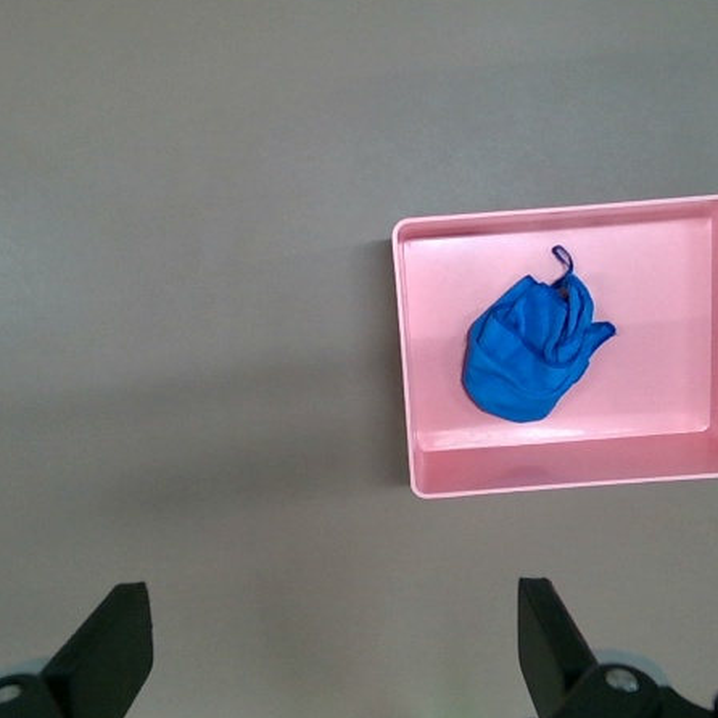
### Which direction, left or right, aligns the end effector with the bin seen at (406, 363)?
right

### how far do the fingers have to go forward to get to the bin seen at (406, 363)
0.39 m

